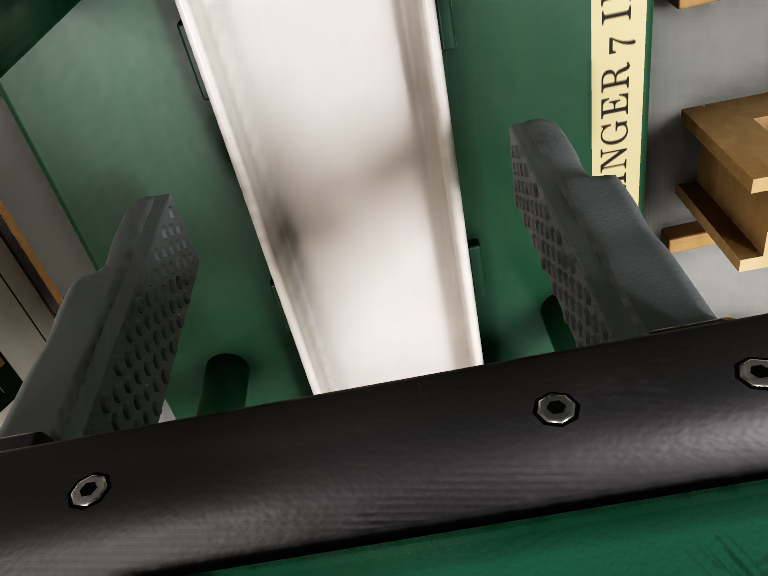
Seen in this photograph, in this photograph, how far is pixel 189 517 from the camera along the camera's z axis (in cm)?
7.0

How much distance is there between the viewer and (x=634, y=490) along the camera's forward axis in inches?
2.52

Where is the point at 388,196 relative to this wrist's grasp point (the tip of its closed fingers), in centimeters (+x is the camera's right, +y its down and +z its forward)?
(1.0, -0.5, 3.8)

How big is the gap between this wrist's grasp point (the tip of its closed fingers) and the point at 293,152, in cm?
3.5

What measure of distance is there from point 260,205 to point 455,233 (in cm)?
5.4

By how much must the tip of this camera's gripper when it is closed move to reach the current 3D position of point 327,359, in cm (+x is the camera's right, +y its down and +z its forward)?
(-1.0, 4.5, 7.3)

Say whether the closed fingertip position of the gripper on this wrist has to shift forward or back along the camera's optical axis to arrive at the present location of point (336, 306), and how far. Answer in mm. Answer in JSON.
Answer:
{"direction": "forward", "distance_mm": 60}

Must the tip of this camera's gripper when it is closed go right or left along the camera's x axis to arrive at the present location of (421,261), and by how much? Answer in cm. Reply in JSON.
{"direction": "right", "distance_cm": 2.0}

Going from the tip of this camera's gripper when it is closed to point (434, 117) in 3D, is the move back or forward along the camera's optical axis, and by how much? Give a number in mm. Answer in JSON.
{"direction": "forward", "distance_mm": 20}

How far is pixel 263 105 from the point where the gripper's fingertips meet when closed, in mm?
39

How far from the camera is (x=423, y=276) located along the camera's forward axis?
0.219 metres

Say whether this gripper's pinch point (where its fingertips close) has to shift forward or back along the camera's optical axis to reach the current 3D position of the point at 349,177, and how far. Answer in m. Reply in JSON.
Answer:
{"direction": "forward", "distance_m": 0.033}

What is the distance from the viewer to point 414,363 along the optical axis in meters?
0.241

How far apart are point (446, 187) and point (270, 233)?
50 mm

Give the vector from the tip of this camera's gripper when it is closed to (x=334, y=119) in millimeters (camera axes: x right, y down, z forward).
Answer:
(-4, -23, 23)

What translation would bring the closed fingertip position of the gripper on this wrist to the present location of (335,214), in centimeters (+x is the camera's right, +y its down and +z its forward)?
(-0.5, 0.0, 4.0)

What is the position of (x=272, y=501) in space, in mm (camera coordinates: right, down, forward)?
(-11, 21, 70)

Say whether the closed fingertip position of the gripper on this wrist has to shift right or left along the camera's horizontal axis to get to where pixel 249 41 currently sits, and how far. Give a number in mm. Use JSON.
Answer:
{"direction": "left", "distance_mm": 24}

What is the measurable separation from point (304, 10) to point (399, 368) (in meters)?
0.122

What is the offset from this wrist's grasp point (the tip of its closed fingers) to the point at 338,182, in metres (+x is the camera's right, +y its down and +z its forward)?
(-0.004, -0.008, 0.034)
